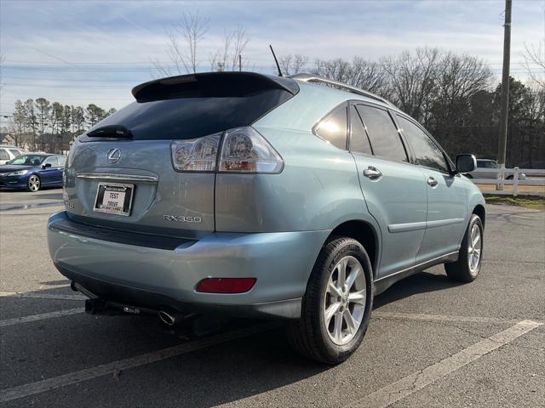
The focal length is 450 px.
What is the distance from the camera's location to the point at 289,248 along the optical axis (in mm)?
2465

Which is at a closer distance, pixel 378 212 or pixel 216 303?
pixel 216 303

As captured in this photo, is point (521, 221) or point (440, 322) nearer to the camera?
point (440, 322)

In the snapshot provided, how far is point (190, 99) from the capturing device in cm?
289

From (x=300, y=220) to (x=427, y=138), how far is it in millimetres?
2544

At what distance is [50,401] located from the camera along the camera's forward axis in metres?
2.49

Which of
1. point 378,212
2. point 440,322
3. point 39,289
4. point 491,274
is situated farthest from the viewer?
point 491,274

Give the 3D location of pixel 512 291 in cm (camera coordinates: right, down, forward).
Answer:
(248, 90, 469)

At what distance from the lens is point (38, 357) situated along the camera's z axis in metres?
3.04

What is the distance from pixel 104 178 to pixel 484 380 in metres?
2.63

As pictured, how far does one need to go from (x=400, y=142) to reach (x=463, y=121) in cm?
5906

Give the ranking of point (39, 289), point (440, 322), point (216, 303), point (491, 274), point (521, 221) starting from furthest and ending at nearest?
point (521, 221), point (491, 274), point (39, 289), point (440, 322), point (216, 303)

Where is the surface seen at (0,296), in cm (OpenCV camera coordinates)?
(-258, 88, 430)

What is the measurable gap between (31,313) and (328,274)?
2.70 meters

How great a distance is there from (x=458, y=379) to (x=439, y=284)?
93.3 inches

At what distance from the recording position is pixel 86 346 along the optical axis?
3.24 m

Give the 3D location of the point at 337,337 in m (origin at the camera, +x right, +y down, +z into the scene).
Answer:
(0.42, 0.87, 2.96)

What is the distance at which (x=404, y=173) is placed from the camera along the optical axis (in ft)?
11.9

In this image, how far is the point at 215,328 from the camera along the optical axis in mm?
2615

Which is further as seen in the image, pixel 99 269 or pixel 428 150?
pixel 428 150

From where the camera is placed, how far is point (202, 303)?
93.8 inches

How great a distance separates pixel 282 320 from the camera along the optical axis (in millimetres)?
2574

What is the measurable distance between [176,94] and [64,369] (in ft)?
6.30
